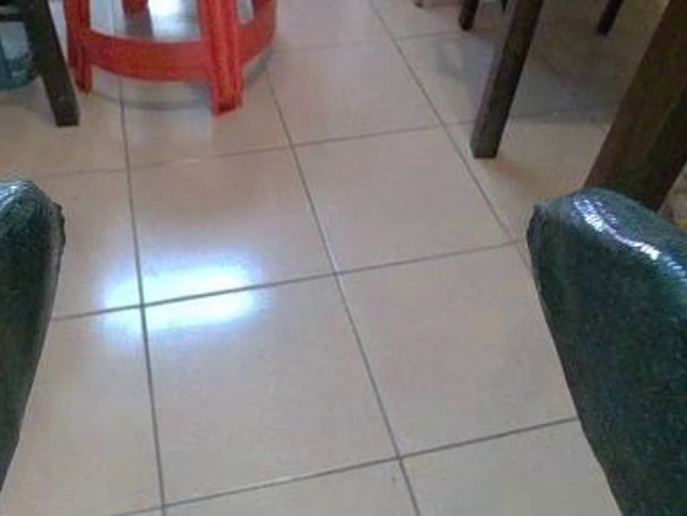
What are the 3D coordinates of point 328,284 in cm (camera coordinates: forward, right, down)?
(102.5, -2.3, 3.6)

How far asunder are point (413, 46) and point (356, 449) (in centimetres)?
80.1

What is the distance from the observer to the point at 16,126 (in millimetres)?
1171

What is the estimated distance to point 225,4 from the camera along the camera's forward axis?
1.090 meters

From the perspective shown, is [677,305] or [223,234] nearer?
[677,305]

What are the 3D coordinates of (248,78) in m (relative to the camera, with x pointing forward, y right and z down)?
(1.286, -0.174, -0.328)

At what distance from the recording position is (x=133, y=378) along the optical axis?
0.921m

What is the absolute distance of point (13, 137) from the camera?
1156mm

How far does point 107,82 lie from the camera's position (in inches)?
49.49

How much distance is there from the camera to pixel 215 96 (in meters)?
1.187

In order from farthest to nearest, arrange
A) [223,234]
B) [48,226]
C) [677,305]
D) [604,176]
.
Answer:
[223,234], [604,176], [48,226], [677,305]

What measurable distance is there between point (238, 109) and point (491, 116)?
0.428 m

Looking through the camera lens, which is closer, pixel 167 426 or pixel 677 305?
pixel 677 305

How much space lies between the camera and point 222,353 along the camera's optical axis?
3.119 ft

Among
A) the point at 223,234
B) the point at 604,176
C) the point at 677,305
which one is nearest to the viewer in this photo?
the point at 677,305

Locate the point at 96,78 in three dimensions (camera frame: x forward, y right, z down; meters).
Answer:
(1.257, -0.453, -0.327)

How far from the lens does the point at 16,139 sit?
3.785 ft

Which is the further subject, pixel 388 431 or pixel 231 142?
pixel 231 142

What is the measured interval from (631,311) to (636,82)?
786 mm

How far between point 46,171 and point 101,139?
10.8 centimetres

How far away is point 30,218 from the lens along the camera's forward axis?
0.087m

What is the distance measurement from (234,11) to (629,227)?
1.120 meters

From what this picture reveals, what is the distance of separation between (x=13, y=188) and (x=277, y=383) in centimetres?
86.3
